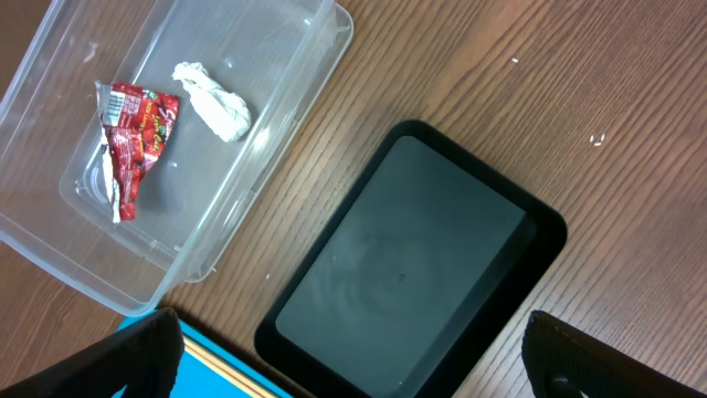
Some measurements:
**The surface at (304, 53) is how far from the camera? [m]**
The camera is 0.298 metres from the surface at (304, 53).

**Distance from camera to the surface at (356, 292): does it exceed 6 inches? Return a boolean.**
True

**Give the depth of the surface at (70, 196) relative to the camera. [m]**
Estimated at 0.383 metres.

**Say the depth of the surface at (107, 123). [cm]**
It's 33.7 centimetres away.

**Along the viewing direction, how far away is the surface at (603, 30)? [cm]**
That's 33.7 centimetres.

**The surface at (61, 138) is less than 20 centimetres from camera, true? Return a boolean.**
False

